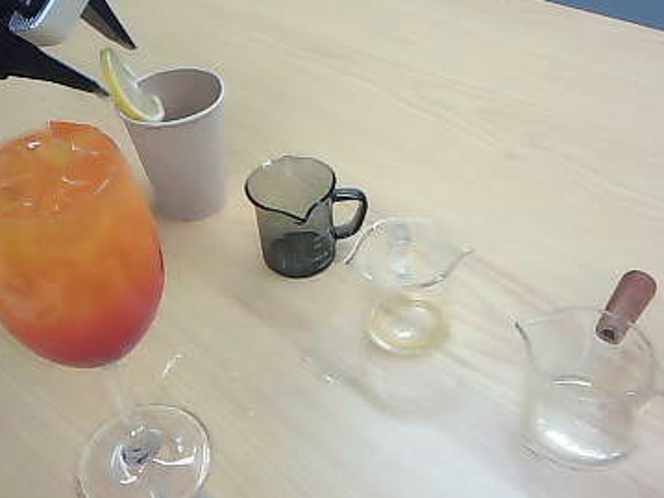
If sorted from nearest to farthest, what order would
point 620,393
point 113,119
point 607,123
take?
point 620,393 < point 607,123 < point 113,119

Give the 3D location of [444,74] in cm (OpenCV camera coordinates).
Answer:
(9.9, -15.2, 73.8)

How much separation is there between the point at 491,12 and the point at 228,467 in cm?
53.7

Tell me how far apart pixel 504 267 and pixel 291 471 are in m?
0.198

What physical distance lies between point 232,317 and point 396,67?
12.57 inches

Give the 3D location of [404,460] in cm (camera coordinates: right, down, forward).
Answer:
(3.7, 11.1, 45.9)

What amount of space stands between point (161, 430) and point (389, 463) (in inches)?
5.04

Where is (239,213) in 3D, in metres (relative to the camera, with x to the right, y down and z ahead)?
(-0.068, -0.026, 0.619)

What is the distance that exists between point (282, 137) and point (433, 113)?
0.126m

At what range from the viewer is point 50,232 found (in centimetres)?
31.5

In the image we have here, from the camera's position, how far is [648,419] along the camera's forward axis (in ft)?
1.538

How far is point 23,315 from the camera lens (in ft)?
1.104

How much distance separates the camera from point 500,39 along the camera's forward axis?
77.3 cm

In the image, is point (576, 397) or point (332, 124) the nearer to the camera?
point (576, 397)

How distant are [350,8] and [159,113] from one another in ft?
1.061

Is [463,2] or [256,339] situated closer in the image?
[256,339]

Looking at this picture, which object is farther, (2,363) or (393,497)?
(2,363)

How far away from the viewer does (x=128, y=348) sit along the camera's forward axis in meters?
0.361

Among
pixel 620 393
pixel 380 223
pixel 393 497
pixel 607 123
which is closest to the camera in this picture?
pixel 393 497

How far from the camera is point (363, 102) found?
716 millimetres

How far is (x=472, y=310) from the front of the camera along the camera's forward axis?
53.3 centimetres

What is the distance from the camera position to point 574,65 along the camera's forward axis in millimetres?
731

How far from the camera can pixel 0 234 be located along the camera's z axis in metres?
0.317
